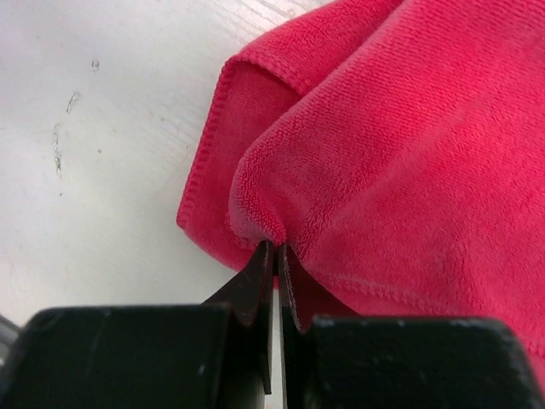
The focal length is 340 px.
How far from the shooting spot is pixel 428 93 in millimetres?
119

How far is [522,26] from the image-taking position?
112 millimetres

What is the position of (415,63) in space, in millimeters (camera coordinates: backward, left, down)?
(-116, -47, -51)

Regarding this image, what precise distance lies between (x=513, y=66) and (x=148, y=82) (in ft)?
0.473

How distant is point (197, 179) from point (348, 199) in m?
0.065

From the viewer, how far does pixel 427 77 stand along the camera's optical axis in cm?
11.7

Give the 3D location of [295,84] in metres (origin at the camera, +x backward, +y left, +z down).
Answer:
(-0.126, -0.006, -0.047)

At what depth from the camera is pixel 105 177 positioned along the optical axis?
6.49 inches

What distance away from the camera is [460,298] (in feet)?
0.453

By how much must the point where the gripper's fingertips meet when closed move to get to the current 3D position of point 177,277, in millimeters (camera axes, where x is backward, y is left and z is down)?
(-24, 51, 17)

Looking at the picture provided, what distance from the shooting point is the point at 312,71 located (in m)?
0.124

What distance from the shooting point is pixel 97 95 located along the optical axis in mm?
155

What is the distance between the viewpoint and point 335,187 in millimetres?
133

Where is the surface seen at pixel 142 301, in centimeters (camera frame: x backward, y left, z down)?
(-18.1, 7.4, 5.0)

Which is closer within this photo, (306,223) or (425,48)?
(425,48)

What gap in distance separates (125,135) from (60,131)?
0.036m

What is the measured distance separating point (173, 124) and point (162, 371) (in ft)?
0.452

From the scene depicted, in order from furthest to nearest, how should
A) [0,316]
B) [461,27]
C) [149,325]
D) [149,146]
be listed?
[0,316], [149,146], [461,27], [149,325]

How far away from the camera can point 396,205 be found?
13.4 centimetres

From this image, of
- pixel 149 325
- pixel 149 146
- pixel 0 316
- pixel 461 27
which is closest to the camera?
pixel 149 325

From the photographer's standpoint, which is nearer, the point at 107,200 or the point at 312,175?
the point at 312,175

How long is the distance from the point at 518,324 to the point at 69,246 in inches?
8.63

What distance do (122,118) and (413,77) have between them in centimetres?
12.6

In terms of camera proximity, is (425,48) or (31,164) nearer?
(425,48)

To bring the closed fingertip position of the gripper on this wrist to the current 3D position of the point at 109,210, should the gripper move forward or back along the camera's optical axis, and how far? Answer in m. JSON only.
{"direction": "forward", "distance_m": 0.020}

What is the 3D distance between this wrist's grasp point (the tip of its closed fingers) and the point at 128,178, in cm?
8.1

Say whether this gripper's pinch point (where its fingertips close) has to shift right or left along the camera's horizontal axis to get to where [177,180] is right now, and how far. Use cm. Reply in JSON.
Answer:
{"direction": "left", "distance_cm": 4.7}
